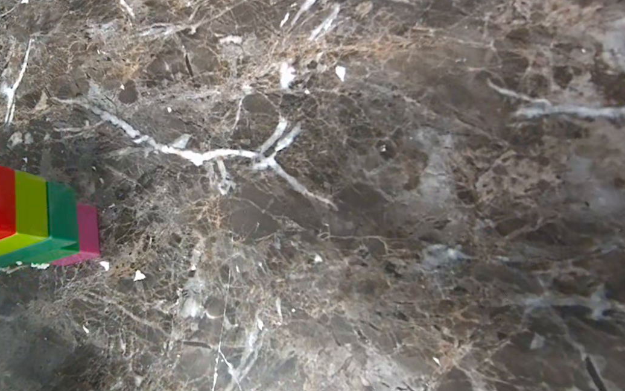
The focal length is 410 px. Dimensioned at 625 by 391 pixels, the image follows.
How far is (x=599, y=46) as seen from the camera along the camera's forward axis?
21.2 centimetres

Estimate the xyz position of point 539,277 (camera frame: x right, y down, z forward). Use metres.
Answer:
(0.092, 0.032, 0.199)

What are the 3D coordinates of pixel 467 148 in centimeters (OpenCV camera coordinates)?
(7.0, -2.1, 21.5)

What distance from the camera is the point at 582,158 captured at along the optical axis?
205 mm

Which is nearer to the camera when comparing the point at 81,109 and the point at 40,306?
the point at 40,306

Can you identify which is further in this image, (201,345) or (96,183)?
(96,183)

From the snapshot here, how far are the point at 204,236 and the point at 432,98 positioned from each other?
0.139 m

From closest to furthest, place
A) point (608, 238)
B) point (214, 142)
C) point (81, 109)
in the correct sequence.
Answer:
point (608, 238), point (214, 142), point (81, 109)

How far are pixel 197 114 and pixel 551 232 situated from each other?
0.617ft

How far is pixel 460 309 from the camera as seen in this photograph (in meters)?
0.202

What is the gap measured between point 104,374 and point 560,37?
0.960ft

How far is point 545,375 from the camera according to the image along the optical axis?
0.632 ft

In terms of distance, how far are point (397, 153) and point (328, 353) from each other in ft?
0.326

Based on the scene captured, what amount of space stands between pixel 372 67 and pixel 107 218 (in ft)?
0.609

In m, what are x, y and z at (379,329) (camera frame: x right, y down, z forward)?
(0.029, 0.059, 0.206)

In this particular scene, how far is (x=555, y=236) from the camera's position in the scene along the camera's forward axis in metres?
0.201

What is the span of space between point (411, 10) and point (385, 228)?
0.110 metres

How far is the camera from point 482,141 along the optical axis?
0.214 meters

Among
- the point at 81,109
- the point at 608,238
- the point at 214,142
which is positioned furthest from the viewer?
the point at 81,109

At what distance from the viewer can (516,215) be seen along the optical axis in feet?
0.673

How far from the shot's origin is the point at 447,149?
0.216 m

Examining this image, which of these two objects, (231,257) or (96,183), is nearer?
(231,257)

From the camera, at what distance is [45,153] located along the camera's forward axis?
271 millimetres
